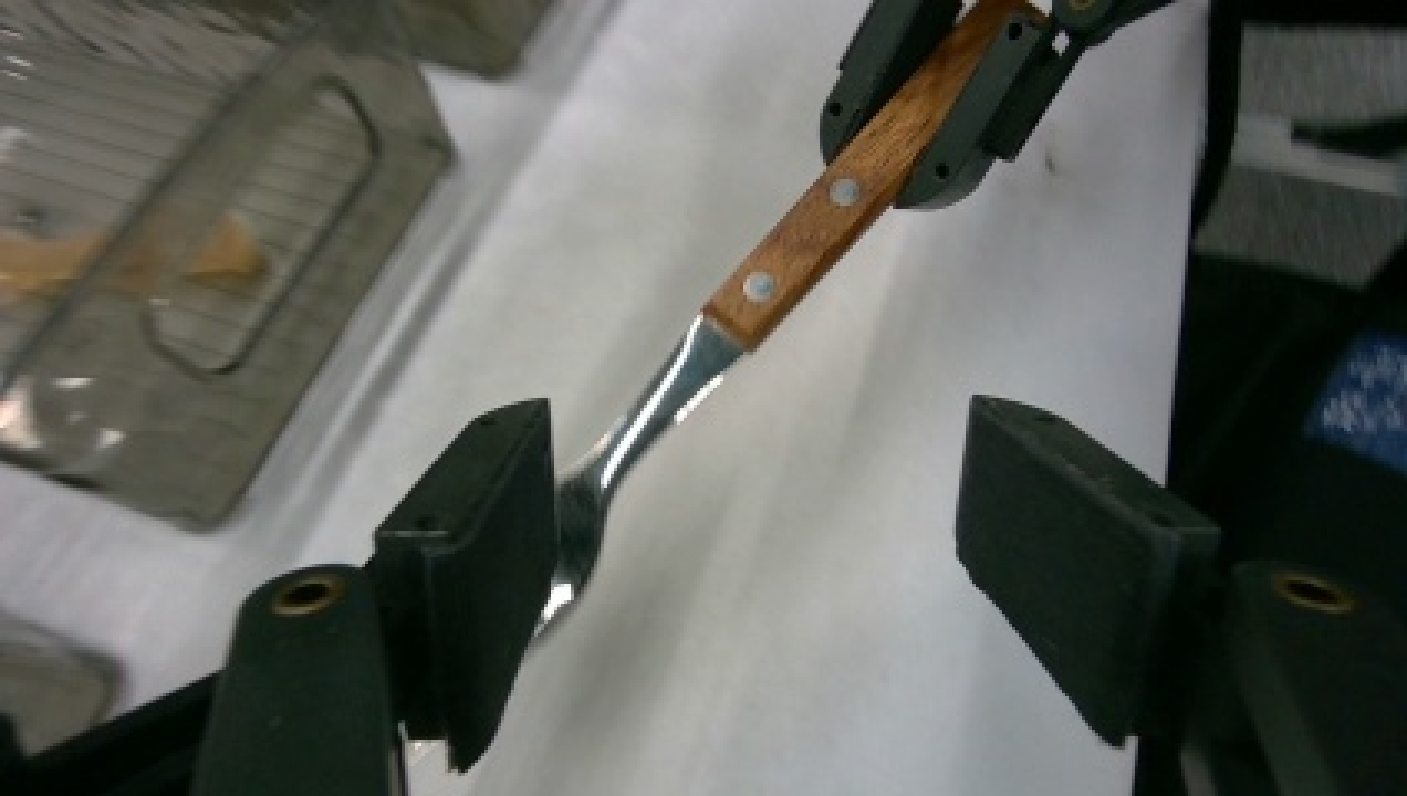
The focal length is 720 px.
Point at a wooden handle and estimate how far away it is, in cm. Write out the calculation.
Location: (847, 197)
Endpoints: (851, 146), (900, 191)
Size in the image = √((900 - 851)² + (191 - 146)²) = 67 px
Actual size ≈ 1.3 cm
Depth = focal length · actual size / size in the image = 720 · 1.3 / 67 = 14.0 cm
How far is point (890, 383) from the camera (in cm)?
21.1
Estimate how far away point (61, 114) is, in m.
0.27
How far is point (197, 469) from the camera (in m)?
0.18
